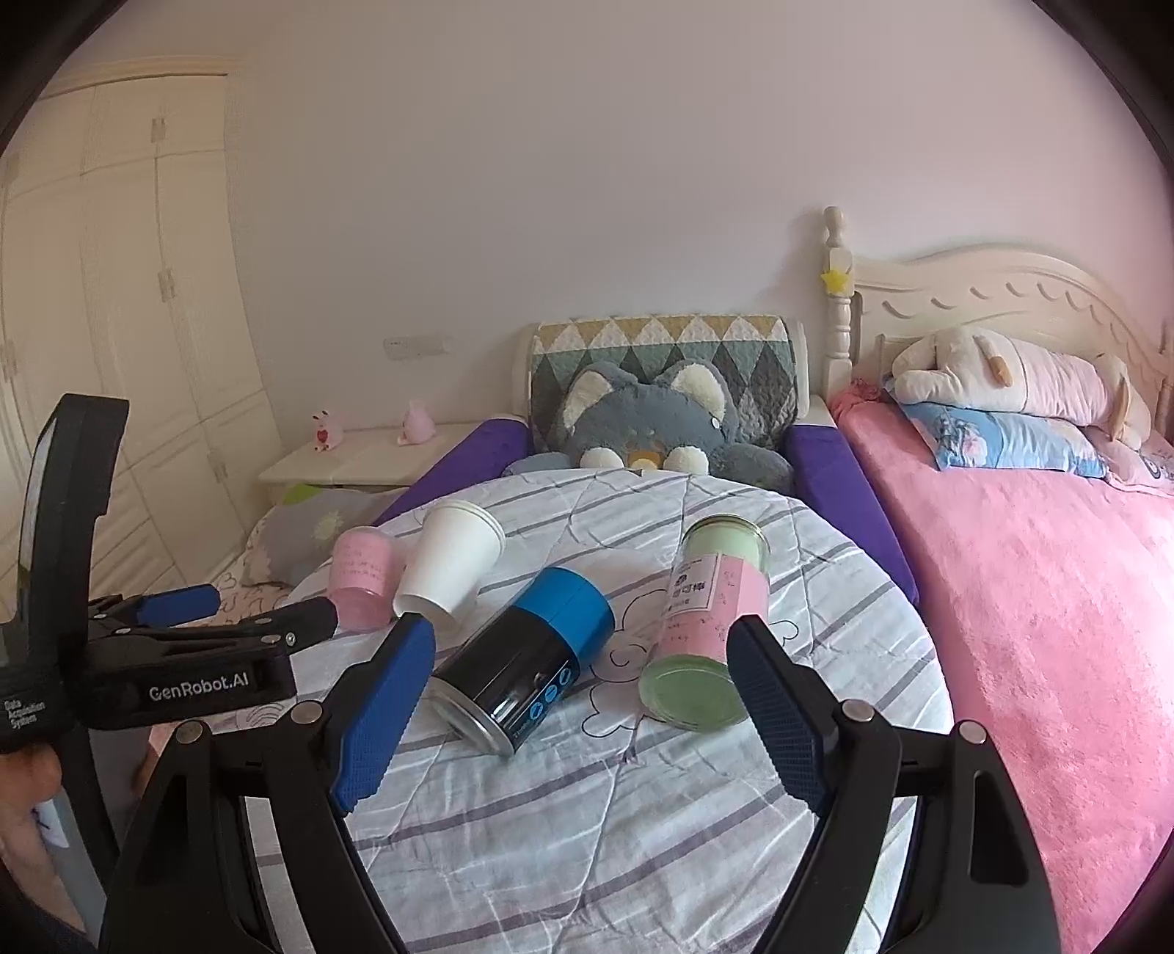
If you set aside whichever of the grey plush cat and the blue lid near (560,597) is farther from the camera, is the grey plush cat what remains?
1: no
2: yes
1

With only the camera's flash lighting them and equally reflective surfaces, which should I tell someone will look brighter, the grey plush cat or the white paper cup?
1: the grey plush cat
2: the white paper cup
2

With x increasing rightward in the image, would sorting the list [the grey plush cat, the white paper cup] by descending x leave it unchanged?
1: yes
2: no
1

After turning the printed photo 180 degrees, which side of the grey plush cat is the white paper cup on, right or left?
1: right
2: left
1

